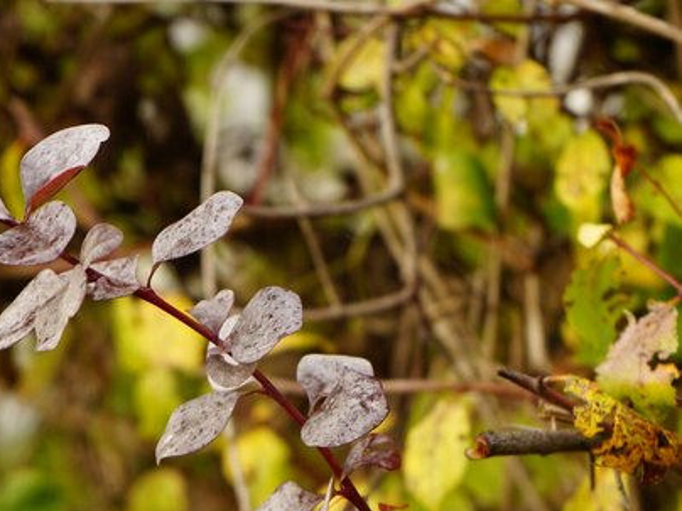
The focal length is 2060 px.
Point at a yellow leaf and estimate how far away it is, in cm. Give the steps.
Location: (438, 452)
Edge pixels: (422, 505), (451, 398)
Span in pixels = √((451 − 422)² + (505 − 398)²) = 111 px
Physical span ≈ 3.4 cm
Depth = focal length × physical span / span in pixels = 2060 × 3.4 / 111 = 63.1 cm
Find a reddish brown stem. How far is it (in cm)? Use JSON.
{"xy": [184, 319], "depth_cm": 44.9}
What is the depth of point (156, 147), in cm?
95.9
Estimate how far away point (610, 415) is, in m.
0.48
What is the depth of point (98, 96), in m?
0.91
